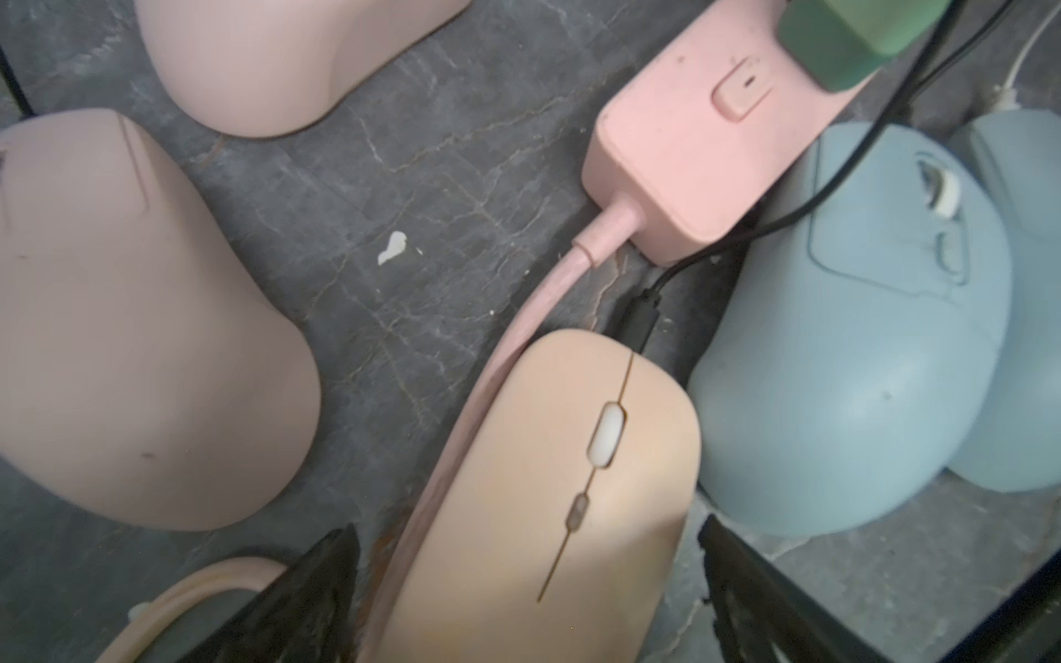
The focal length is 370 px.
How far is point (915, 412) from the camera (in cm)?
8.7
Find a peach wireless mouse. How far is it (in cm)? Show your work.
Position in the image: (562, 487)
Edges: (451, 485), (668, 575)
Size in the image = √((668 - 451)² + (575 - 485)²) = 235 px
Real size ≈ 5.6 cm
Depth = focal length × real size / size in the image = 370 × 5.6 / 235 = 8.8 cm
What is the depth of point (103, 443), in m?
0.077
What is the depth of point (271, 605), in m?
0.067
